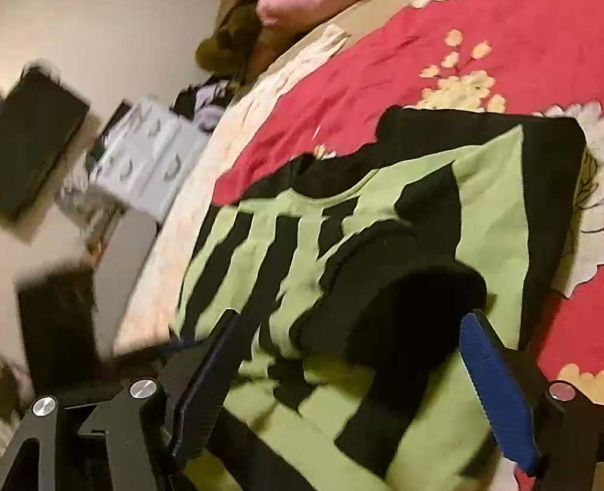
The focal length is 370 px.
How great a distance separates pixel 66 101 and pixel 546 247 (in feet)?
7.285

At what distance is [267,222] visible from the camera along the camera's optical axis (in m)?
0.343

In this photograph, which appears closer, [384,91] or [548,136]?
[548,136]

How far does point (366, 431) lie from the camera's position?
15.5 cm

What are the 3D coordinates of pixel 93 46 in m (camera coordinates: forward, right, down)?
(1.813, -1.370, -1.208)

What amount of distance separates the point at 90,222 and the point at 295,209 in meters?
1.744

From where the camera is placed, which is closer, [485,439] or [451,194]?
[485,439]

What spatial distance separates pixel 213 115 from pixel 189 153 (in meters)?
0.237

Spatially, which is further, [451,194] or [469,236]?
[451,194]

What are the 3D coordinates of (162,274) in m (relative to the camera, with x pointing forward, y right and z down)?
(0.720, -0.288, 0.061)

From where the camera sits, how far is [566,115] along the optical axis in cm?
14.7

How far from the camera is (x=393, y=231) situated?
0.176m

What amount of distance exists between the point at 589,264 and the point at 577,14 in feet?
0.588

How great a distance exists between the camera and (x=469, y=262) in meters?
0.152

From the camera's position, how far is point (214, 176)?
2.481 ft

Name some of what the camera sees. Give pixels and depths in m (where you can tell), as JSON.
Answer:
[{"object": "bed", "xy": [194, 228]}, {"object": "black sleeve cuff", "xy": [410, 311], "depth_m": 0.143}, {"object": "sweater", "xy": [398, 228]}]

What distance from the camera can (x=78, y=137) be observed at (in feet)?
5.725

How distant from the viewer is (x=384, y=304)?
0.142 m
